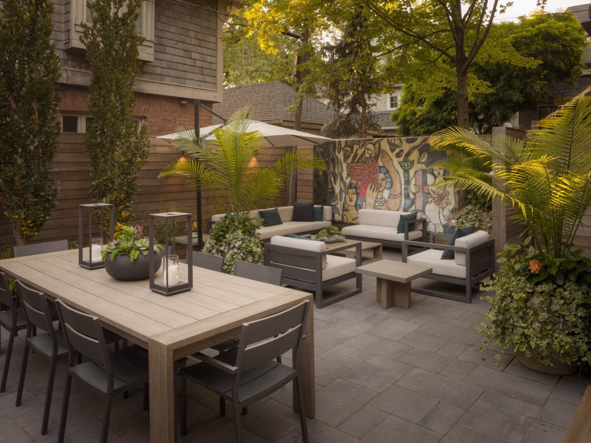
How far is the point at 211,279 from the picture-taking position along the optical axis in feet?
11.0

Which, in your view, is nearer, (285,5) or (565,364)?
(565,364)

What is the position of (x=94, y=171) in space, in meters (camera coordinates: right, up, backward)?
(-2.99, 0.74, -6.65)

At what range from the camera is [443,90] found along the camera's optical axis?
42.5ft

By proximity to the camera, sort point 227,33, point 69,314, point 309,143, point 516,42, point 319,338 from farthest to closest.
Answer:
point 227,33 > point 516,42 > point 309,143 > point 319,338 > point 69,314

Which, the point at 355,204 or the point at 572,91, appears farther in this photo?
the point at 572,91

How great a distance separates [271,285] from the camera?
10.6 ft

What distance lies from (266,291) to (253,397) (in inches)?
32.3

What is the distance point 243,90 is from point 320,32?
13.1 ft

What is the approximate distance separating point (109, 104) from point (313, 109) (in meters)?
11.3

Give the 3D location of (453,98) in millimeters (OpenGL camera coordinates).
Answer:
(5764, 4494, -16284)

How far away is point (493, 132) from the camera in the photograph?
586 centimetres

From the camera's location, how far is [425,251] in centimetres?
661

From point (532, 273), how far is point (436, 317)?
1537 millimetres

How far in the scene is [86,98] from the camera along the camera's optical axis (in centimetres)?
786

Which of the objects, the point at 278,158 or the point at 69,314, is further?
the point at 278,158

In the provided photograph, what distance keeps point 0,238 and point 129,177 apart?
1.90 m

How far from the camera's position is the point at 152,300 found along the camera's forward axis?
2.81 m

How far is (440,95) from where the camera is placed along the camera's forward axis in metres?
11.9

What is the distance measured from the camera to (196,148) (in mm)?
5945

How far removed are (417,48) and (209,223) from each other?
6.08 m

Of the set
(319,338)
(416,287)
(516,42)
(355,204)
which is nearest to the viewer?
(319,338)

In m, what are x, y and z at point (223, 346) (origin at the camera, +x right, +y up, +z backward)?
(-0.52, -0.91, -3.23)
